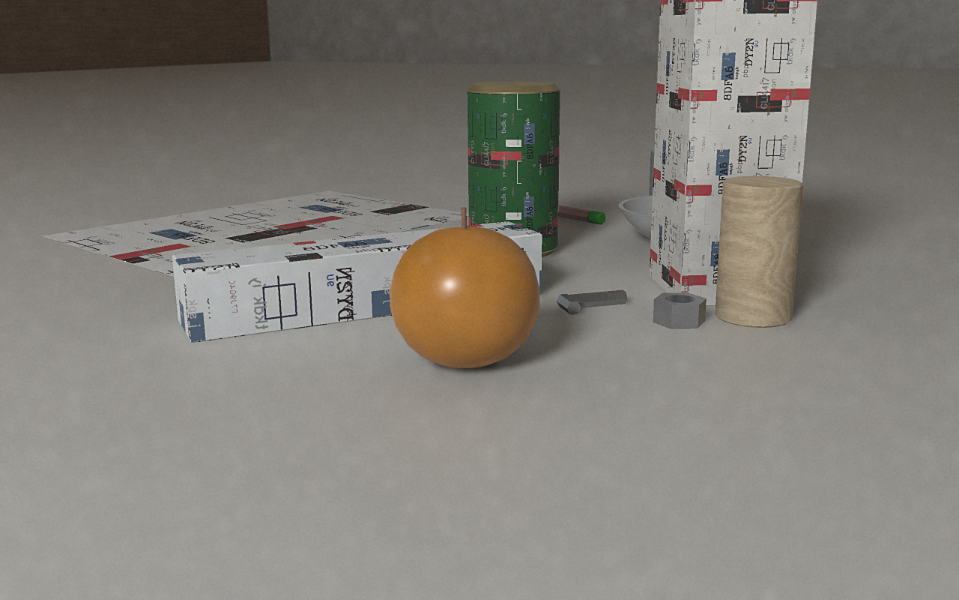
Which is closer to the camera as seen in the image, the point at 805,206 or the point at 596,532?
the point at 596,532

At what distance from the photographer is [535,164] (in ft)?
2.21

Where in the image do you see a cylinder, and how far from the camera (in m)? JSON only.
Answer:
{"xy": [758, 250], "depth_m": 0.522}

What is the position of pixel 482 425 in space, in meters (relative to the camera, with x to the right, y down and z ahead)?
(0.001, 0.053, 0.406)

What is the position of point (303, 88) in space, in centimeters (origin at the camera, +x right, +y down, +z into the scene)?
(-49.7, -59.7, 274.2)

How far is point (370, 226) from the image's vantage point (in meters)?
0.82

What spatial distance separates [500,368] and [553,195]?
249 mm

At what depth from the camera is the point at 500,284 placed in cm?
44.2

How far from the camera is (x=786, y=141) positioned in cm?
55.2

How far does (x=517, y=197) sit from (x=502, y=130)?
0.155 ft

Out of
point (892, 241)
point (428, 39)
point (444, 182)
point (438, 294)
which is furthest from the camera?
point (428, 39)

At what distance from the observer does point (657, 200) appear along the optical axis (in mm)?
619

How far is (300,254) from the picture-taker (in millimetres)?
541

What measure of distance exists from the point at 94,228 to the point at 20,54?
364.4cm

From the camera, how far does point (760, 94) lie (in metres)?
0.54

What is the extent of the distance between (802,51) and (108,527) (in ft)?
1.41

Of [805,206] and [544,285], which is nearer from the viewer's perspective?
[544,285]

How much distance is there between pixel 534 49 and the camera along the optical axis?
4.45 meters
